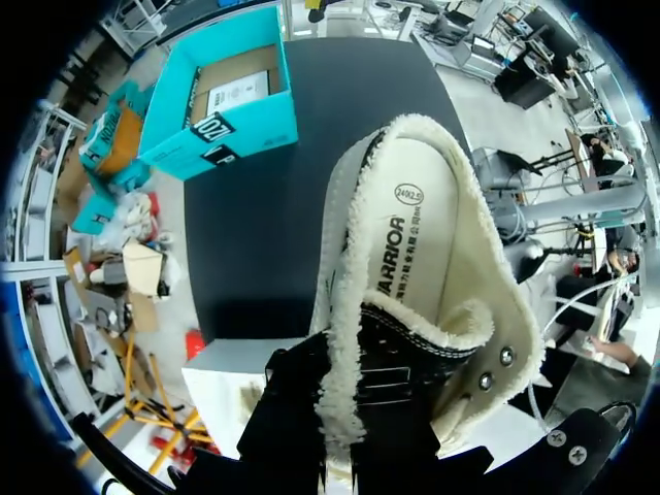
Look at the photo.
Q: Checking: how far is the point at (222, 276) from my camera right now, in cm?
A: Estimated at 39.0 cm.
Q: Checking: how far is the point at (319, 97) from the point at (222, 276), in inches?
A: 17.6 in or so.
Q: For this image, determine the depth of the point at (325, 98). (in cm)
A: That's 41.0 cm.
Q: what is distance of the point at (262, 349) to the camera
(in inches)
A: Its depth is about 13.2 in.
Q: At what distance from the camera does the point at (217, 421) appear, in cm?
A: About 25.7 cm from the camera.
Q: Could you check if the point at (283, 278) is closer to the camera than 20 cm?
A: no
